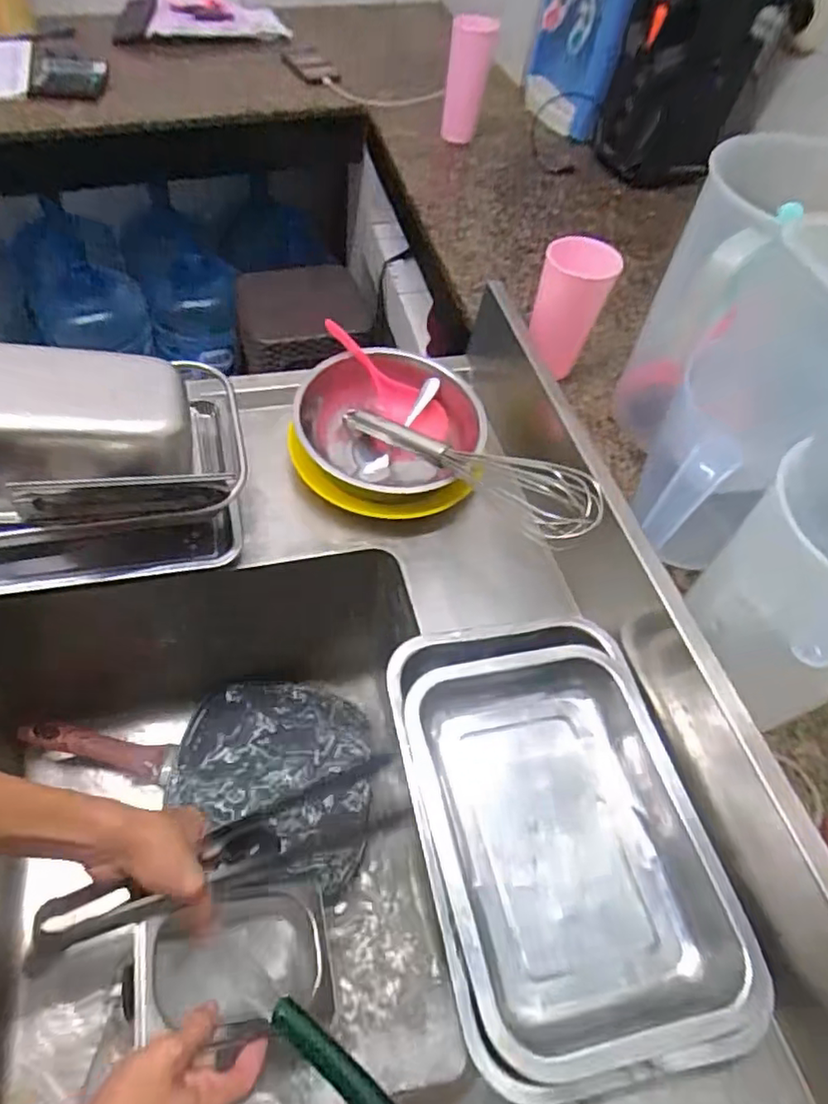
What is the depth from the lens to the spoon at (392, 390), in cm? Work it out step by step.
Opposite edges: (325, 328), (448, 425)
True size across the line of sight ≈ 18.0 cm
Apparent size = √((448 − 325)² + (425 − 328)²) = 157 px
Focal length ≈ 620 px
Distance from the camera = focal length × true size / apparent size = 620 × 18.0 / 157 = 71.1 cm
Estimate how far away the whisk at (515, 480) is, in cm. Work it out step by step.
Opposite edges: (344, 426), (603, 513)
True size across the line of sight ≈ 27.4 cm
Apparent size = √((603 − 344)² + (513 − 426)²) = 273 px
Distance from the camera = focal length × true size / apparent size = 620 × 27.4 / 273 = 62.2 cm
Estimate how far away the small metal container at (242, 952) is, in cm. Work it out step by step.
Opposite edges: (145, 959), (329, 959)
True size across the line of sight ≈ 16.3 cm
Apparent size = 329 − 145 = 184 px
Distance from the camera = focal length × true size / apparent size = 620 × 16.3 / 184 = 54.9 cm
